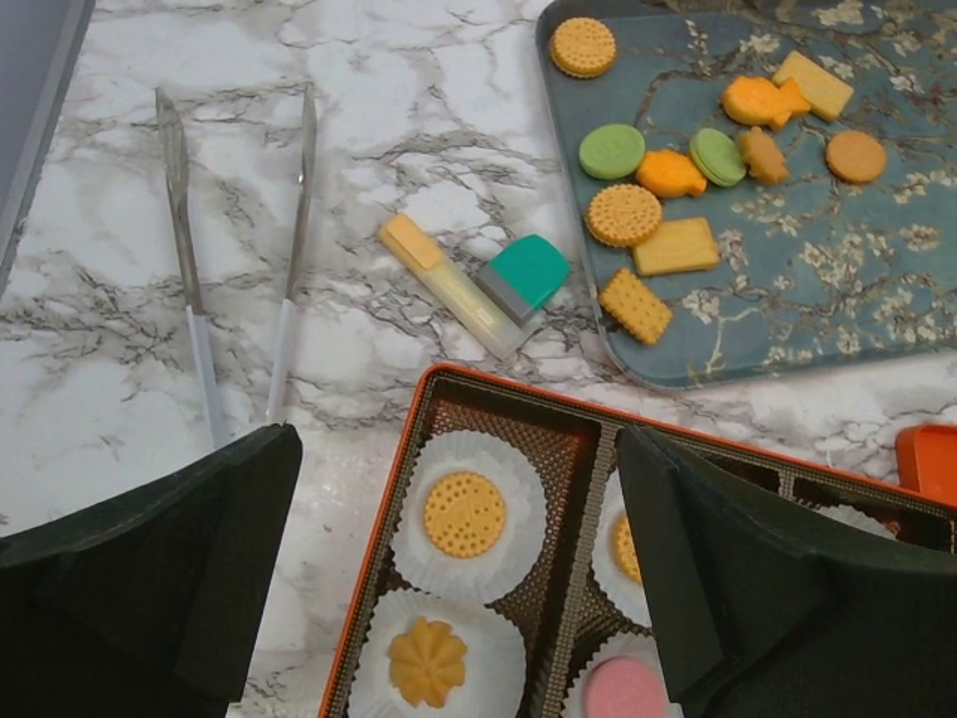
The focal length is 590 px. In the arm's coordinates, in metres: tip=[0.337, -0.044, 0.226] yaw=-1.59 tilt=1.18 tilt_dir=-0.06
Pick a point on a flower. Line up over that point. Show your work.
Flower: at (428, 663)
Going straight down, the gripper lands at: (438, 500)
Gap right in the picture ≈ -0.003 m
Gap up in the picture ≈ -0.085 m
Picture right, in the arm's axes = (cos(yaw), sin(yaw)) = (cos(-1.59), sin(-1.59)) = (-0.019, -1.000)
Picture up, in the arm's axes = (-sin(yaw), cos(yaw)) = (1.000, -0.019)
Move = gap right × picture right + gap up × picture up = -0.003 × (-0.019, -1.000) + (-0.085) × (1.000, -0.019) = (-0.085, 0.005) m
New position = tip + move = (0.337, -0.044) + (-0.085, 0.005) = (0.252, -0.039) m
Length of the move = √((-0.085)² + 0.005²) = 0.085 m
Lined up to begin with (within 0.02 m)? 0.085 ≥ 0.02, so no
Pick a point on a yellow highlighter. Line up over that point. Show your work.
Yellow highlighter: at (449, 284)
Going straight down, the gripper lands at: (438, 500)
Gap right in the picture ≈ 0.003 m
Gap up in the picture ≈ 0.133 m
Picture right, in the arm's axes = (cos(yaw), sin(yaw)) = (cos(-1.59), sin(-1.59)) = (-0.019, -1.000)
Picture up, in the arm's axes = (-sin(yaw), cos(yaw)) = (1.000, -0.019)
Move = gap right × picture right + gap up × picture up = 0.003 × (-0.019, -1.000) + 0.133 × (1.000, -0.019) = (0.133, -0.006) m
New position = tip + move = (0.337, -0.044) + (0.133, -0.006) = (0.470, -0.050) m
Length of the move = √(0.133² + (-0.006)²) = 0.133 m
Lined up to begin with (within 0.02 m)? 0.133 ≥ 0.02, so no
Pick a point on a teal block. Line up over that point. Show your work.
Teal block: at (527, 274)
Going straight down, the gripper lands at: (438, 500)
Gap right in the picture ≈ 0.052 m
Gap up in the picture ≈ 0.139 m
Picture right, in the arm's axes = (cos(yaw), sin(yaw)) = (cos(-1.59), sin(-1.59)) = (-0.019, -1.000)
Picture up, in the arm's axes = (-sin(yaw), cos(yaw)) = (1.000, -0.019)
Move = gap right × picture right + gap up × picture up = 0.052 × (-0.019, -1.000) + 0.139 × (1.000, -0.019) = (0.138, -0.055) m
New position = tip + move = (0.337, -0.044) + (0.138, -0.055) = (0.475, -0.099) m
Length of the move = √(0.138² + (-0.055)²) = 0.149 m
Lined up to begin with (within 0.02 m)? 0.149 ≥ 0.02, so no
